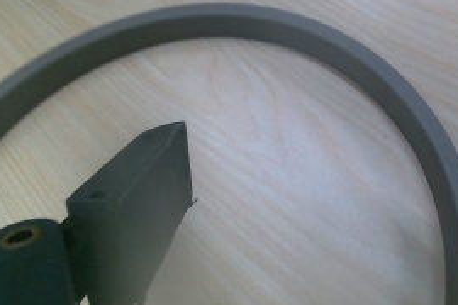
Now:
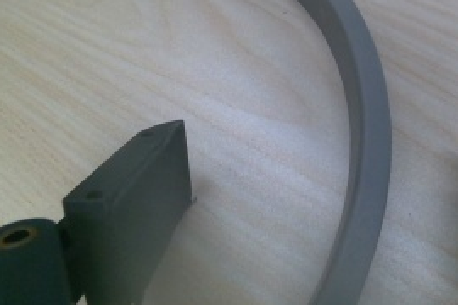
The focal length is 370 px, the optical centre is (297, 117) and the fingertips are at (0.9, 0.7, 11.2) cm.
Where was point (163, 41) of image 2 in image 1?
[278, 157]
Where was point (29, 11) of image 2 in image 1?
[163, 113]
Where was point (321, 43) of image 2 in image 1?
[418, 171]
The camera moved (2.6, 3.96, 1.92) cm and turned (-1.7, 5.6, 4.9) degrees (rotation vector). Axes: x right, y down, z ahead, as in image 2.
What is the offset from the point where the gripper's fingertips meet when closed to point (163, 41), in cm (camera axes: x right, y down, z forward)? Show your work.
In image 1: (278, 157)
Lens distortion: small
Without the rotation = (278, 157) rotated by (1.7, -5.6, -4.9) degrees = (245, 149)
Parallax in y = 149 - 41 = 108 px
Pixels from centre = 149 - 117 = 32 px
Depth = (focal length · move down - pixels from centre · move ahead) / parallax = (370 · 3.96 - 32 · 1.92) / 108 = (1465.2 - 61.44) / 108 = 1403.76 / 108 = 13.0 cm
Right of the camera = (x - centre x) · depth / focal length = (163 - 297) · 13.0 / 370 = -4.7 cm
Down from the camera = (y - centre y) · depth / focal length = (41 - 117) · 13.0 / 370 = -2.7 cm
Offset = (right, down, depth) - fingertips = (-4.7, -2.7, 13.0) - (0.9, 0.7, 11.2) = (-5.6, -3.4, 1.8) cm
If I closed now, would that point be between the fingertips? no
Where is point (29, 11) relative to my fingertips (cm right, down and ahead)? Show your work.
In image 1: (163, 113)
Lens distortion: small
Without the rotation = (163, 113) rotated by (1.7, -5.6, -4.9) degrees = (120, 115)
Parallax in y = 115 - 11 = 104 px
Pixels from centre = 115 - 117 = -2 px
Depth = (focal length · move down - pixels from centre · move ahead) / parallax = (370 · 3.96 - (-2) · 1.92) / 104 = (1465.2 - (-3.84)) / 104 = 1469.04 / 104 = 14.1 cm
Right of the camera = (x - centre x) · depth / focal length = (29 - 297) · 14.1 / 370 = -10.2 cm
Down from the camera = (y - centre y) · depth / focal length = (11 - 117) · 14.1 / 370 = -4.0 cm
Offset = (right, down, depth) - fingertips = (-10.2, -4.0, 14.1) - (0.9, 0.7, 11.2) = (-11.1, -4.7, 2.9) cm
If I closed now, would that point be between the fingertips? no
